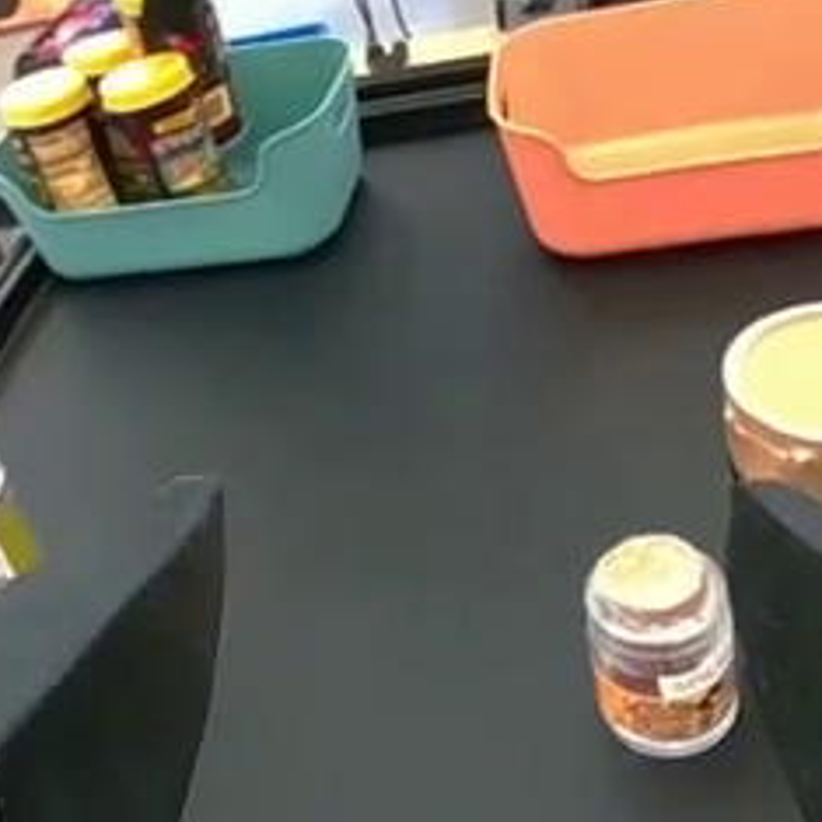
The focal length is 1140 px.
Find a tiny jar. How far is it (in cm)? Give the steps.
Pixel: (659, 634)
Endpoints: (647, 537), (678, 755)
Span in pixels = sqrt((678 - 647)**2 + (755 - 537)**2) = 220 px
Actual span ~ 6.5 cm
Distance from the camera = focal length * actual span / span in pixels = 1140 * 6.5 / 220 = 33.7 cm
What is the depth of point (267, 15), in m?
3.46
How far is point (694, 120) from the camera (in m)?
0.65
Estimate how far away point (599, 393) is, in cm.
48.4
